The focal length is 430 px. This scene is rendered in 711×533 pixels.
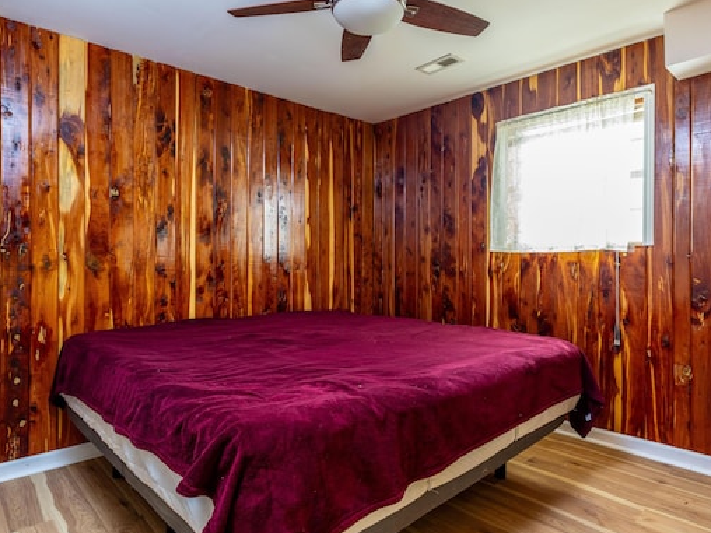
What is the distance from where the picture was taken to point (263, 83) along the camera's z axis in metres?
3.16

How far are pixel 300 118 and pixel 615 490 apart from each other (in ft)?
10.7

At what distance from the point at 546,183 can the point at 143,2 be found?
2.54 metres

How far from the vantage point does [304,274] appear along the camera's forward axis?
3.63 m

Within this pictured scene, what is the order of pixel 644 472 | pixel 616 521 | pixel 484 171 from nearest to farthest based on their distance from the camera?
pixel 616 521 → pixel 644 472 → pixel 484 171

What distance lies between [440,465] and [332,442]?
46cm

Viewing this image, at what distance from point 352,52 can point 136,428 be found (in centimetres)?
198

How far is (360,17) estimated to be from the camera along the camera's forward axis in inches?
66.7

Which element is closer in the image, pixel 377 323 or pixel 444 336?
pixel 444 336

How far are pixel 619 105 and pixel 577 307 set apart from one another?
4.08 feet

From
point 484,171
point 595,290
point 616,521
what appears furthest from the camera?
point 484,171

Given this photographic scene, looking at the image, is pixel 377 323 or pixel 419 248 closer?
pixel 377 323

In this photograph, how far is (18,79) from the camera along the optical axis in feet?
7.71

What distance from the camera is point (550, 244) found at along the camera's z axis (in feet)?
9.42

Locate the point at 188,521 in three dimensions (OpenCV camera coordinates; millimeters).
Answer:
(-485, 740, 1262)

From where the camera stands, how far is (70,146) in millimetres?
2516

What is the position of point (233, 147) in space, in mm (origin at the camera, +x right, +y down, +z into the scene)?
(-888, -866, 3181)

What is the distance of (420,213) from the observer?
12.3ft

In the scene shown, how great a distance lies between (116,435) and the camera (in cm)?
170

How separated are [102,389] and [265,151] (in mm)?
2126

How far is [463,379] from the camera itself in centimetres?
159

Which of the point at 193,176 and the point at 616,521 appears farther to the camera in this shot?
the point at 193,176

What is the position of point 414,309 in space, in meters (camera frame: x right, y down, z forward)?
(0.53, 0.38, 3.81)
